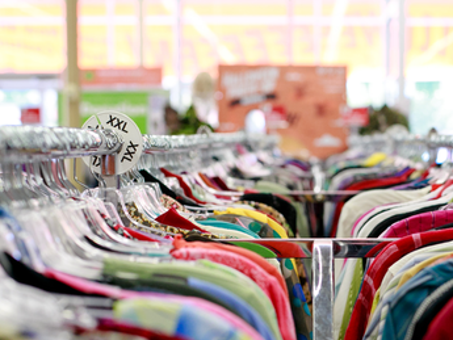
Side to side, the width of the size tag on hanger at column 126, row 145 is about 0.3 ft.
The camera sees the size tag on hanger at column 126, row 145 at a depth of 5.9 ft.
